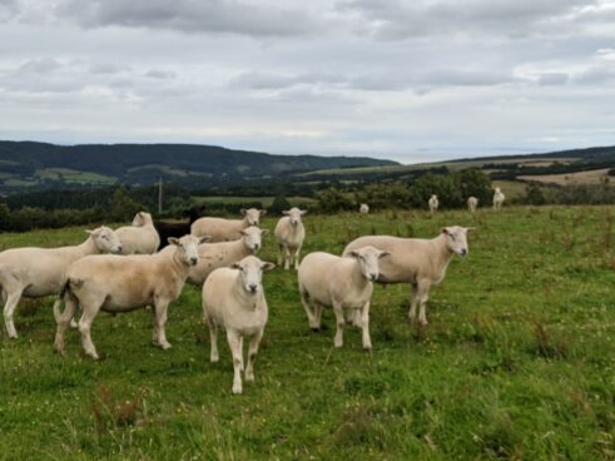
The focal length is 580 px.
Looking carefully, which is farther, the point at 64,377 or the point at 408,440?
the point at 64,377

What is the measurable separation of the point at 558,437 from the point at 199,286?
34.6 feet

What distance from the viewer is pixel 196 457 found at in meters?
6.18

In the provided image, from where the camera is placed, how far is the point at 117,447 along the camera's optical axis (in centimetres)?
666

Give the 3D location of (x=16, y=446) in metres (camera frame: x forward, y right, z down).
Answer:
(6.78, -3.42, 2.54)

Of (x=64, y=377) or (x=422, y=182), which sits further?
(x=422, y=182)

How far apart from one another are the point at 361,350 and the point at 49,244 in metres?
18.3

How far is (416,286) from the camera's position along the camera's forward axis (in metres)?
12.6

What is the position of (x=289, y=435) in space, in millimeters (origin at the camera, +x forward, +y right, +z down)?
(6821, -207, 2421)

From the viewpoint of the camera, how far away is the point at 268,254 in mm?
19898

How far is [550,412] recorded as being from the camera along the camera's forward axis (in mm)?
6805

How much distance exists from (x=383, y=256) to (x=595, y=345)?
4200mm

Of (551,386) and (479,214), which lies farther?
(479,214)

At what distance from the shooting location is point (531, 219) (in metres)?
25.0

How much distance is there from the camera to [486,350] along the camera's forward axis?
937cm

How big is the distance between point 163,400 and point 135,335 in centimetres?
407

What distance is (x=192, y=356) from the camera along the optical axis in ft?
33.4

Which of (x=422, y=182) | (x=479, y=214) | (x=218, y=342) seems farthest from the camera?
(x=422, y=182)

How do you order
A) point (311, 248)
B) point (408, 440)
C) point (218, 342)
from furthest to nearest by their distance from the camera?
point (311, 248) → point (218, 342) → point (408, 440)

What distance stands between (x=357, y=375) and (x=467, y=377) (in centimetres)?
152

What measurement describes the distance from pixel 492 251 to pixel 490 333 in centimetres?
1003

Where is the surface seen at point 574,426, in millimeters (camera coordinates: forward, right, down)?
(6531, 3015, 2216)

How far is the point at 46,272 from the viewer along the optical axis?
11854mm
